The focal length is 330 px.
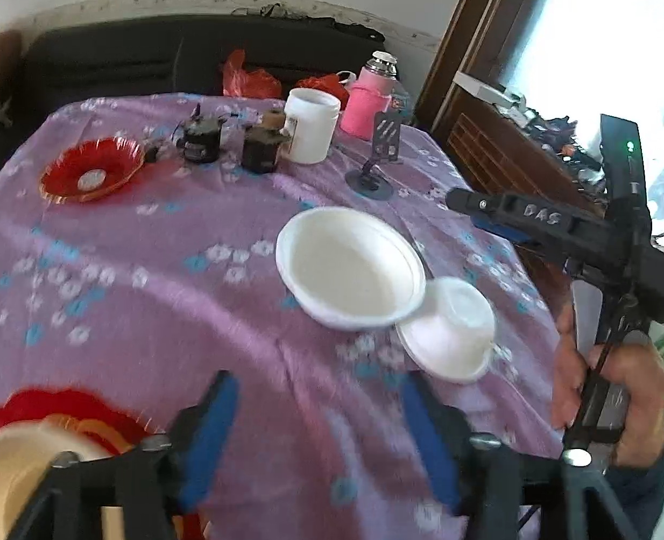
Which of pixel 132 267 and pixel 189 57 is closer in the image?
pixel 132 267

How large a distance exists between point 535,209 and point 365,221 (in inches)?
9.04

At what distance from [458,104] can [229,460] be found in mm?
1600

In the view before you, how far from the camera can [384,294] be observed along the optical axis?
355 millimetres

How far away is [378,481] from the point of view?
23.1 centimetres

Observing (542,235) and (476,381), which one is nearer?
(542,235)

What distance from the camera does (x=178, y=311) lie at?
285mm

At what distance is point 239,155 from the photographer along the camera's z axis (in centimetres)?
48.7

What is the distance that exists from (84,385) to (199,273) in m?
0.165

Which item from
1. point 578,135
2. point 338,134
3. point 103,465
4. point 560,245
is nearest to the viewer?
point 103,465

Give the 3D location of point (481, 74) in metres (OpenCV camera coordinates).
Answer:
(0.713, -0.934, 1.255)

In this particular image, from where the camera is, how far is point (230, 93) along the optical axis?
108.2cm

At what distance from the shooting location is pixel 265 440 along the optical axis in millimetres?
234

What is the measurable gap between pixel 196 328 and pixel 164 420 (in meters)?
0.092

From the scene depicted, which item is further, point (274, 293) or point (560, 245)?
point (274, 293)

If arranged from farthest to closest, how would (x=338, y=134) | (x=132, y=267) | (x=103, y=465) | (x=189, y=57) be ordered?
(x=189, y=57), (x=338, y=134), (x=132, y=267), (x=103, y=465)

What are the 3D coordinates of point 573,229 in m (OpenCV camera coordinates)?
(0.126, -0.023, 0.139)

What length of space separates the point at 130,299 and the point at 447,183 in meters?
0.569

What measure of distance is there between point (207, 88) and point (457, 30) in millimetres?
1256

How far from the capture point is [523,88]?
1225 mm

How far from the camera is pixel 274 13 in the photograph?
4.055 feet

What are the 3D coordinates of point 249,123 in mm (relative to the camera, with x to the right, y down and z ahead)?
(-151, -276, 565)

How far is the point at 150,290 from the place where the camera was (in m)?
0.292
